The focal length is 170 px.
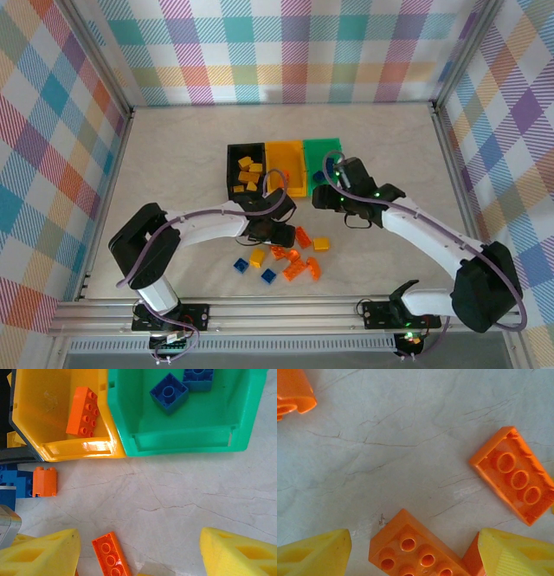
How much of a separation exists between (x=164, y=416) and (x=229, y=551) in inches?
7.02

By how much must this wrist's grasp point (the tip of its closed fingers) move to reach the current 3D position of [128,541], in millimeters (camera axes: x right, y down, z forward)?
(-11, 53, 126)

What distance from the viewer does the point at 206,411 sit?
0.644 feet

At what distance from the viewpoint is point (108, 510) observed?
9.13 inches

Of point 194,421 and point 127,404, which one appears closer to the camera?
point 127,404

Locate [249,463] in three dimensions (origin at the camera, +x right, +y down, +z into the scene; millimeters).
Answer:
(121, -10, 180)

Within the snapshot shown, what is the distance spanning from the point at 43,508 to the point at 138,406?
215 millimetres

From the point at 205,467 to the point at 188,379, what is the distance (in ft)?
0.334

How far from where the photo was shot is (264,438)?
17.7cm

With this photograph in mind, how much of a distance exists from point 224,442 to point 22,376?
0.232 metres

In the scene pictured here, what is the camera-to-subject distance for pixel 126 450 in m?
0.185

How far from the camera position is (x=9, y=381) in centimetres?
26.9

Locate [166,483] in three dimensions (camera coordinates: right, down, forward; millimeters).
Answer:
(37, 13, 208)

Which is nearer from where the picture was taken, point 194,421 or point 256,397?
point 256,397

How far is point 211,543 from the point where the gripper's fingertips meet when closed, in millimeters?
36

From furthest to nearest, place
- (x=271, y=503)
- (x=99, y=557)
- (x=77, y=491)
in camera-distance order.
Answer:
(x=77, y=491) → (x=99, y=557) → (x=271, y=503)

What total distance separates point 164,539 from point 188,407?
161 mm

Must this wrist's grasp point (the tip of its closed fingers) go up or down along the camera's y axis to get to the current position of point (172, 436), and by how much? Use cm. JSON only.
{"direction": "up", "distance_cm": 7.1}

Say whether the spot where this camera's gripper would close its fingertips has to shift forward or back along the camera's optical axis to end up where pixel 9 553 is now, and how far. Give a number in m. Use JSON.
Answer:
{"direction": "back", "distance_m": 0.028}

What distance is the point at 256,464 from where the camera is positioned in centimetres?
17.8

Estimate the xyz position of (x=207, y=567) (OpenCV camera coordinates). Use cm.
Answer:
(3.6, 4.8, 8.6)

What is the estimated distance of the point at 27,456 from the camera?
0.242m

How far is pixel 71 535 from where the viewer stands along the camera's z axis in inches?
3.28

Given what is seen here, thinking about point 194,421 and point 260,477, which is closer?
point 260,477

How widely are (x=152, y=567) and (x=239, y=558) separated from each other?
16.9cm

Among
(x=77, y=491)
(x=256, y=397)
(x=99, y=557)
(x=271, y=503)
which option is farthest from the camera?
(x=77, y=491)

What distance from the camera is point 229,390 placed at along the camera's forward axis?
180 millimetres
